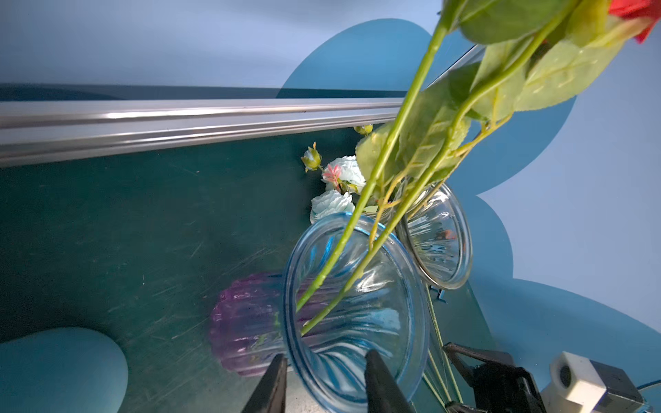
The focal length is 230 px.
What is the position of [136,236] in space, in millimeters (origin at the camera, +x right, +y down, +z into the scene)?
(-208, 15, 253)

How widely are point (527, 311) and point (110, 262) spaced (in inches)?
31.49

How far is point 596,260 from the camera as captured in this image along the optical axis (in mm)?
444

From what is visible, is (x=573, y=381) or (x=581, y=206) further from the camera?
(x=581, y=206)

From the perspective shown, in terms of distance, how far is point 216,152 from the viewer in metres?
0.322

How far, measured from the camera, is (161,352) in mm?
241

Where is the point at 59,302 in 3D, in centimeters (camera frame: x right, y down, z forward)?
(-24.5, 6.9, 21.2)

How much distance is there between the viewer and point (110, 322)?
8.90 inches

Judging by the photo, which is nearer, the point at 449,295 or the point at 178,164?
the point at 178,164

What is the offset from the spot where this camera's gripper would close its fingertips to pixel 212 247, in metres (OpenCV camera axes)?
(-0.144, -0.020, 0.196)

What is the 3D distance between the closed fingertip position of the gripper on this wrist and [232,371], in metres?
0.235

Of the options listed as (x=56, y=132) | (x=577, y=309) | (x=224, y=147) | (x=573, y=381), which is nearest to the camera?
(x=56, y=132)

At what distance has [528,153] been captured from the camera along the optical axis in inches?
18.22

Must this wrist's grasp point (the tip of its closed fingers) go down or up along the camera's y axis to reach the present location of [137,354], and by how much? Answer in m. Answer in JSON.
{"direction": "down", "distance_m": 0.074}

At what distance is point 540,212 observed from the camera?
18.88 inches

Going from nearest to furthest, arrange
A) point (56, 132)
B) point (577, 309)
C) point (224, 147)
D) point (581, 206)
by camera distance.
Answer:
point (56, 132)
point (224, 147)
point (581, 206)
point (577, 309)

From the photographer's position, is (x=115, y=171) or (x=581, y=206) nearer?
(x=115, y=171)

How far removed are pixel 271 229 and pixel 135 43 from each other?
226 millimetres

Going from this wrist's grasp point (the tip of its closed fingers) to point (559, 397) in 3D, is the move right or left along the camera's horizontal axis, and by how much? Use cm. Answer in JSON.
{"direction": "right", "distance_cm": 24.3}

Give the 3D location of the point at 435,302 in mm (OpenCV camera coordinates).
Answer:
(238, 165, 506)

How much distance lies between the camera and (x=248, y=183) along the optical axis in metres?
0.336

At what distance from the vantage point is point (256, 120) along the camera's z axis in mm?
284

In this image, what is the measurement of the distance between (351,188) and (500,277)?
48.7cm

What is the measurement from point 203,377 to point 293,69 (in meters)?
0.378

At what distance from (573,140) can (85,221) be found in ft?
2.368

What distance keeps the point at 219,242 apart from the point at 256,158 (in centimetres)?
13.2

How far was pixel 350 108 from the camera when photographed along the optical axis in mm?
387
